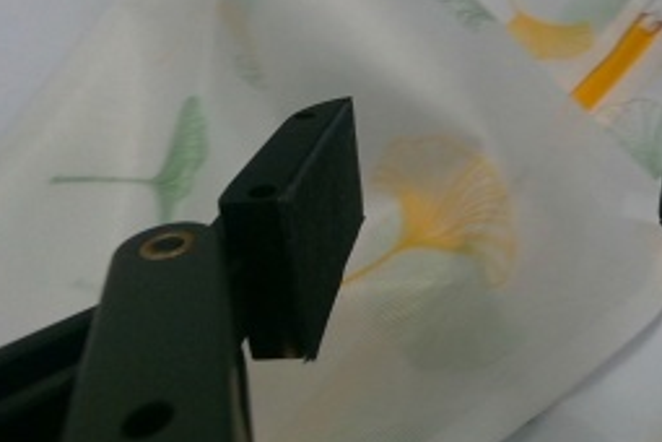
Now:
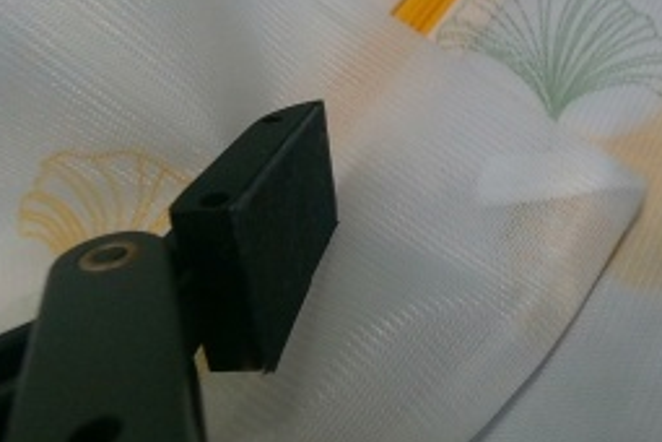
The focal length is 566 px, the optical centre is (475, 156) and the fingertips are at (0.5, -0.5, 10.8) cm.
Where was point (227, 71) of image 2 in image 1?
[481, 119]
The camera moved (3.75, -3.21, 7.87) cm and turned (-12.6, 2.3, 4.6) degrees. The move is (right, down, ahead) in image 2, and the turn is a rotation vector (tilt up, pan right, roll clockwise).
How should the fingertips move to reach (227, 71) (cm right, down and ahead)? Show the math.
Same point in image 1: (481, 119)
Lens distortion: small
Without the rotation = (481, 119) rotated by (12.6, -2.3, -4.6) degrees = (450, -9)
Shift in x = 450 - 227 = 223 px
Pixels from centre = 450 - 475 = -25 px
Depth = (focal length * move right - pixels from centre * move ahead) / shift = (566 * 3.75 - (-25) * 7.87) / 223 = (2122.5 - (-196.75)) / 223 = 2319.25 / 223 = 10.4 cm
Right of the camera = (x - centre x) * depth / focal length = (227 - 475) * 10.4 / 566 = -4.6 cm
Down from the camera = (y - centre y) * depth / focal length = (71 - 156) * 10.4 / 566 = -1.6 cm
From the fingertips = (right, down, depth) - fingertips = (-4.6, -1.6, 10.4) - (0.5, -0.5, 10.8) = (-5.1, -1.1, -0.4) cm
Between the fingers? no
